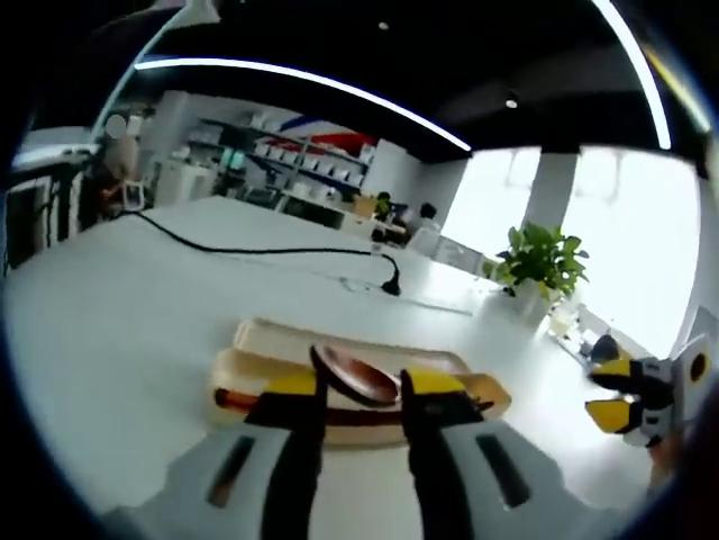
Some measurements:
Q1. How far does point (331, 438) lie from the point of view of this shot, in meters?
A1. Approx. 0.104 meters.

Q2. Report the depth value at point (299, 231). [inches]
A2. Approx. 26.3 inches.

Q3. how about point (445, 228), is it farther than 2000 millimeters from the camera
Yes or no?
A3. Yes.

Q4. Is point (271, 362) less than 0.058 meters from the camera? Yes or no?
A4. No.

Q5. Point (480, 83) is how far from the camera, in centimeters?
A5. Approx. 182.4 centimeters.

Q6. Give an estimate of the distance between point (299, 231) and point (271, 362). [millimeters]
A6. Approx. 580 millimeters.

